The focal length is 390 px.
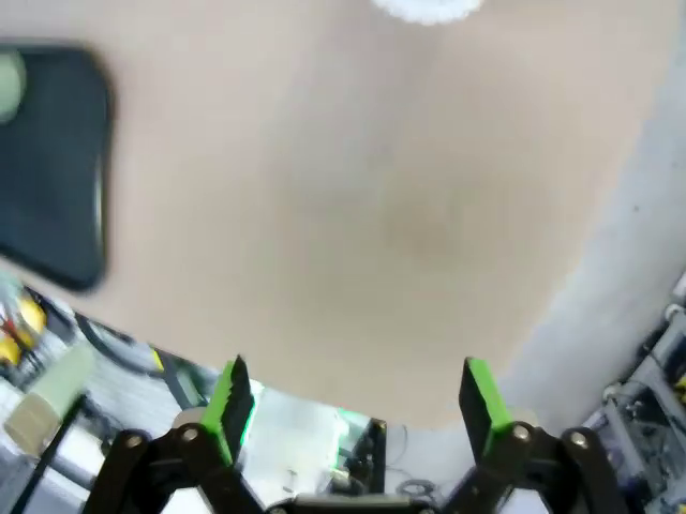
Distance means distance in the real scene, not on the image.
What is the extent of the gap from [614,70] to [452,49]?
136mm

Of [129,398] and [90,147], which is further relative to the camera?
[129,398]

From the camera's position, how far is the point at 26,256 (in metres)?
0.36

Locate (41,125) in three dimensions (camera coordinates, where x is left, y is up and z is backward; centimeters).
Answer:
(30.1, 14.3, -27.9)

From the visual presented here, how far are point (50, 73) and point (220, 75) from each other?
185 millimetres

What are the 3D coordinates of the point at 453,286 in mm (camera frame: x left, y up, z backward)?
(-94, -14, -326)

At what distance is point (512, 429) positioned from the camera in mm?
98

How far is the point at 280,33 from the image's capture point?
9.50 inches

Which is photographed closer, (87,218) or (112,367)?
(87,218)

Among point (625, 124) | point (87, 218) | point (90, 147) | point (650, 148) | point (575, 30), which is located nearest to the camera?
point (575, 30)

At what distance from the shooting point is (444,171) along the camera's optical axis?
0.923ft

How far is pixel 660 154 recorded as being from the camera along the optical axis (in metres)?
0.73

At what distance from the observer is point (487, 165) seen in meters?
0.28

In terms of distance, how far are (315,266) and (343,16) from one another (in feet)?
0.66

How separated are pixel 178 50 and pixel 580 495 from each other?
346 millimetres

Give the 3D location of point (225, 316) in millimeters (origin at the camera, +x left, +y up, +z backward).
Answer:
(117, -45, -363)

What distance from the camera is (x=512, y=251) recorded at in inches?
12.05

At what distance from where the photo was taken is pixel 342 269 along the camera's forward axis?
32.8 cm

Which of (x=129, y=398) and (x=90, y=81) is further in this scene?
(x=129, y=398)

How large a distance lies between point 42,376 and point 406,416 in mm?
646

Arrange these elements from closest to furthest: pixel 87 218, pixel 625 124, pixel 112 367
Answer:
pixel 625 124 < pixel 87 218 < pixel 112 367

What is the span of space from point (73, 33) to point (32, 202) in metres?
0.19

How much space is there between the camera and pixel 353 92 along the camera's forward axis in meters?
0.26
